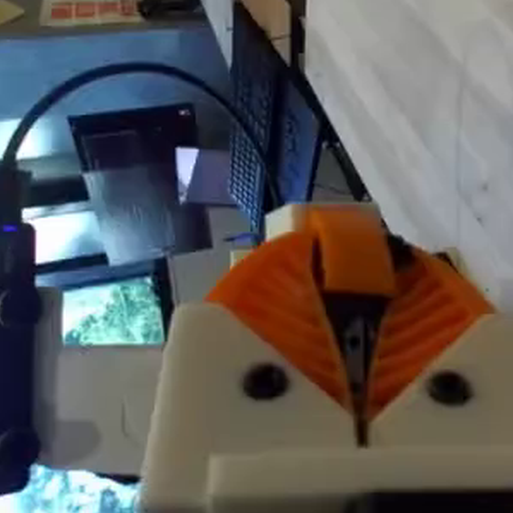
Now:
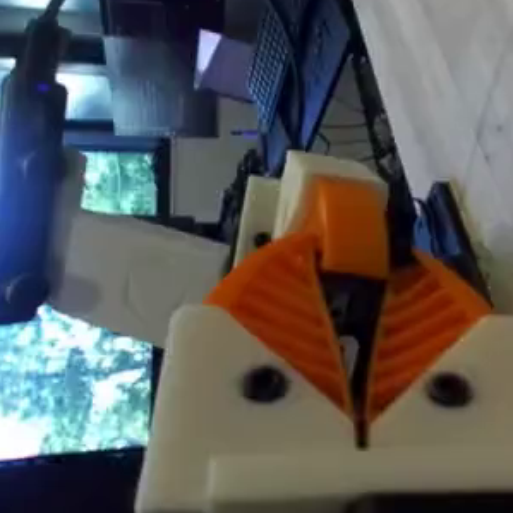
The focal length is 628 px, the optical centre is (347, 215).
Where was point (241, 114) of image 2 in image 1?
[230, 220]
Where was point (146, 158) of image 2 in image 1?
[147, 281]
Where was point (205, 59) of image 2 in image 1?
[186, 174]
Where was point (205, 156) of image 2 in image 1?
[202, 269]
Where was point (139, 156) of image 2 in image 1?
[140, 280]
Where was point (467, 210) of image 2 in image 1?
[472, 276]
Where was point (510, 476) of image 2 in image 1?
on the gripper
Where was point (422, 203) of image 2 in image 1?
hidden
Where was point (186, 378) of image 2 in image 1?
on the gripper
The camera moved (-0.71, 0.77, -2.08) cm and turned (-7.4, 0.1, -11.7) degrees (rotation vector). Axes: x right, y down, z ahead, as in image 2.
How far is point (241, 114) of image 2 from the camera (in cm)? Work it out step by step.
Same point in image 1: (230, 220)
Lens distortion: small
Without the rotation = (230, 220) rotated by (7.4, -0.1, 11.7) degrees = (237, 115)
Parallax in x = 237 - 241 = -4 px, too small to triangulate
Depth by eye ≈ 226.2 cm
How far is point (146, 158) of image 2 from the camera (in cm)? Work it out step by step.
Same point in image 1: (147, 281)
Lens distortion: small
Without the rotation = (147, 281) rotated by (7.4, -0.1, 11.7) degrees = (145, 158)
Parallax in x = 145 - 146 = -1 px, too small to triangulate
Depth by eye ≈ 309.9 cm
